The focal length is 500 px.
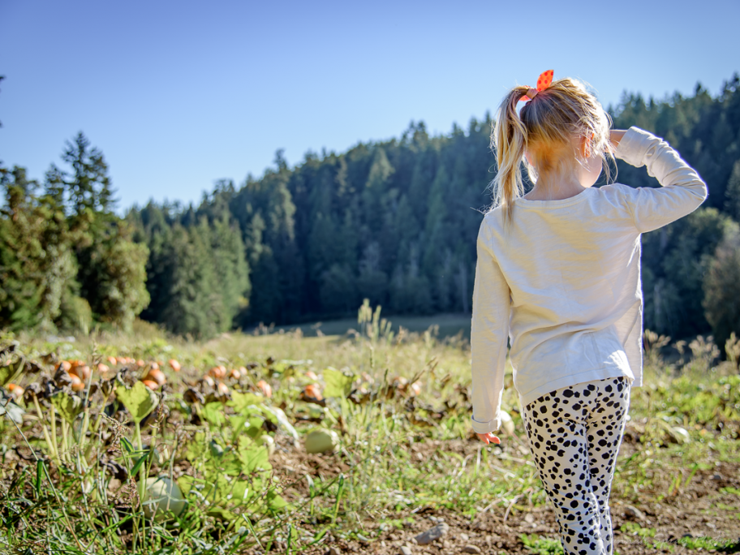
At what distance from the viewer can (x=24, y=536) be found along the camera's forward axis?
48.2 inches

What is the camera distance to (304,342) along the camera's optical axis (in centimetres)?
739

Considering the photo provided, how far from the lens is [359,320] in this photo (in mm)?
2465

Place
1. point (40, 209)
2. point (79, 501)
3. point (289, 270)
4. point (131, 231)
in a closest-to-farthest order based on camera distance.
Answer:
point (79, 501)
point (40, 209)
point (131, 231)
point (289, 270)

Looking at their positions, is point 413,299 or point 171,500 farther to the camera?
point 413,299

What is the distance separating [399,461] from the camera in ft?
6.77

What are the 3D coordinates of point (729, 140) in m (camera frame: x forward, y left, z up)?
(42.92, -31.59, 12.01)

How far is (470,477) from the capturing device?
2109mm

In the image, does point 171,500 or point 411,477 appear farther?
point 411,477

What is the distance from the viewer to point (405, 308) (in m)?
43.5

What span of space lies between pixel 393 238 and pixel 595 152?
49261mm

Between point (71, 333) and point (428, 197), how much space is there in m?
41.1

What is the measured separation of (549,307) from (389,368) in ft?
2.47

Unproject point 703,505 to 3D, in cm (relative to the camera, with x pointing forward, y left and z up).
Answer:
(202, -138, -94)

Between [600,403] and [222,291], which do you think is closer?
[600,403]

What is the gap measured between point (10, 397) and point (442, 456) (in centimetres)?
177

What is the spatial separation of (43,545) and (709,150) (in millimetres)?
52854

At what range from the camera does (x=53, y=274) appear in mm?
15471

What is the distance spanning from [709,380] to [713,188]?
44000mm

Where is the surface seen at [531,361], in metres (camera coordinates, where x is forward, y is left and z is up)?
(1.22, -0.40, -0.21)

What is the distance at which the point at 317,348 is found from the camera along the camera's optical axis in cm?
659

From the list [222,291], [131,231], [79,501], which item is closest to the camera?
[79,501]

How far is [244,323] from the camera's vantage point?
41.6 metres
